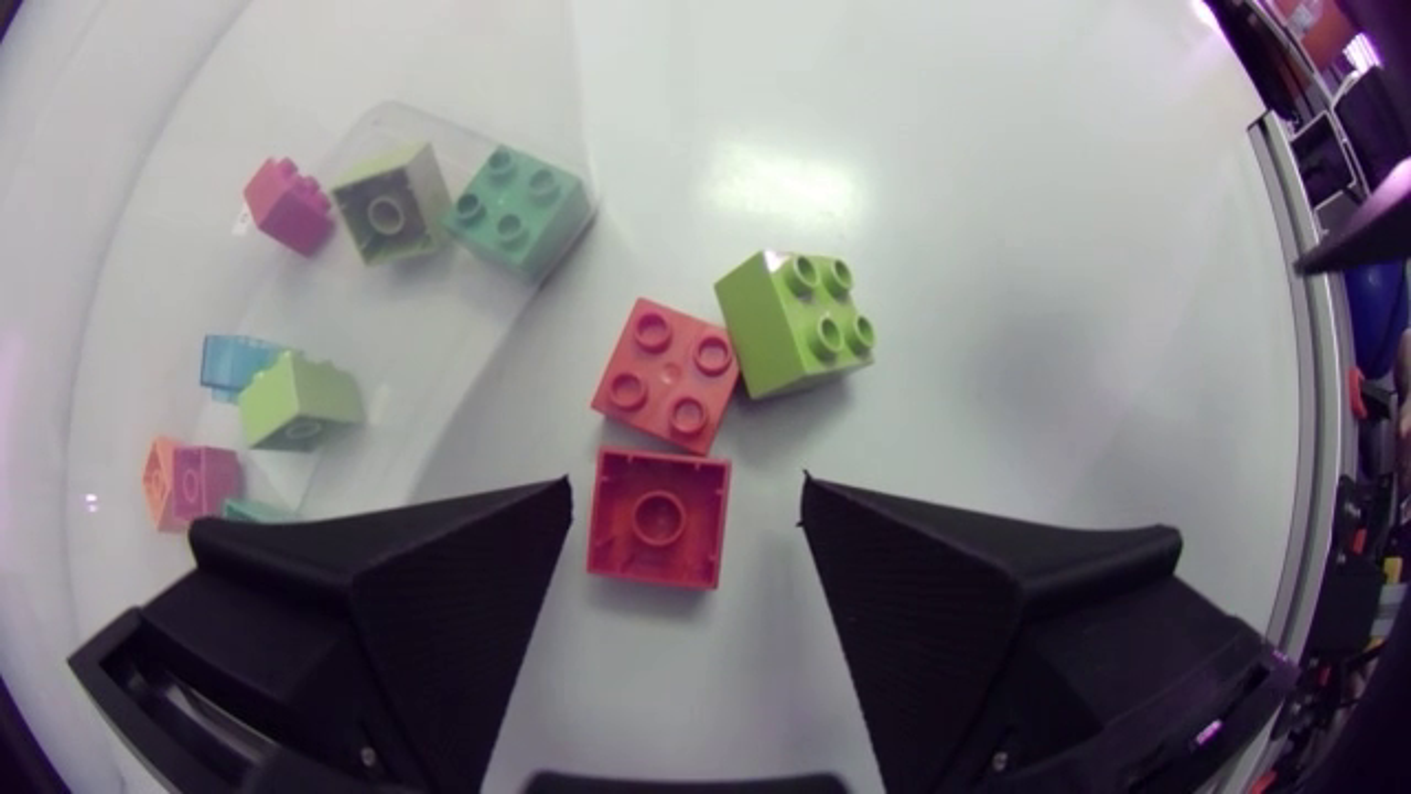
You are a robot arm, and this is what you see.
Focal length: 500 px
Should the red square duplo brick at (658, 519) go down or up in the frame in order to reach the lime-green square brick at (794, 323)? Format: JSON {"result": "up"}
To bring the coral square brick at (666, 376) over to the red square duplo brick at (658, 519), does the robot need to move it down or up in the image? Format: JSON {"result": "down"}
Check this for me: is the coral square brick at (666, 376) wider than 0.56 inches? Format: JSON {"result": true}
